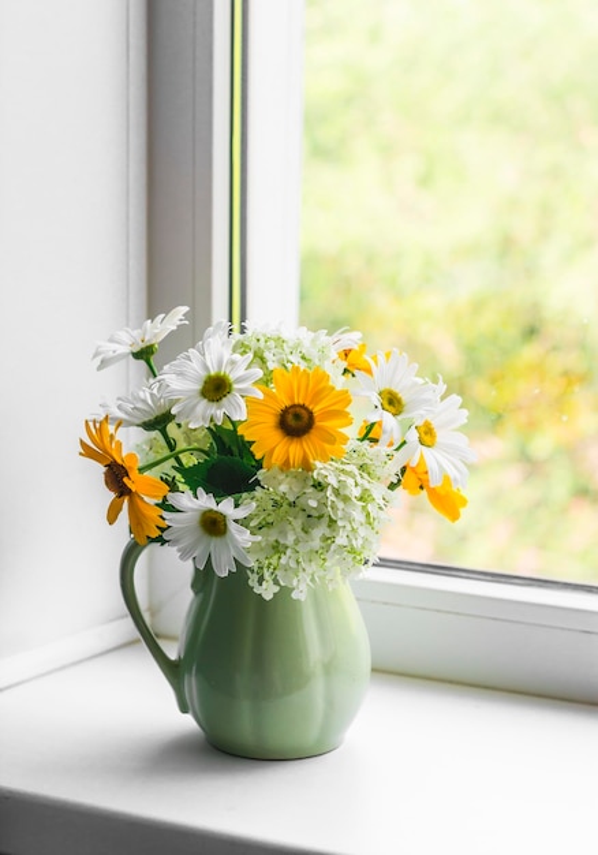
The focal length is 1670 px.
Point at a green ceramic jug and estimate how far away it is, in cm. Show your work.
Position in the image: (262, 664)
Edge pixels: (123, 596), (358, 705)
Span in pixels = √((358 − 123)² + (705 − 596)²) = 259 px
Real span ≈ 18.9 cm
Depth = focal length × real span ÷ span in pixels = 1670 × 18.9 ÷ 259 = 121.9 cm
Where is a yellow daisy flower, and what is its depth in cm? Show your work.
Position in the image: (124, 481)
Edge pixels: (88, 421), (156, 536)
Span in pixels = √((156 − 88)² + (536 − 421)²) = 134 px
Real span ≈ 9.4 cm
Depth = focal length × real span ÷ span in pixels = 1670 × 9.4 ÷ 134 = 117.1 cm
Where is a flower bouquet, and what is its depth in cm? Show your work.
Position in the image: (269, 511)
Edge pixels: (265, 757), (277, 331)
Span in pixels = √((277 − 265)² + (757 − 331)²) = 426 px
Real span ≈ 30.3 cm
Depth = focal length × real span ÷ span in pixels = 1670 × 30.3 ÷ 426 = 118.8 cm
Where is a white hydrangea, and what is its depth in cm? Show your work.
Position in the image: (320, 521)
Edge pixels: (250, 583), (391, 456)
Span in pixels = √((391 − 250)² + (583 − 456)²) = 190 px
Real span ≈ 13.0 cm
Depth = focal length × real span ÷ span in pixels = 1670 × 13.0 ÷ 190 = 114.3 cm
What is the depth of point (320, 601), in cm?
122.6
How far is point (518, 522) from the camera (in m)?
1.54
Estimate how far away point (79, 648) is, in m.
1.46
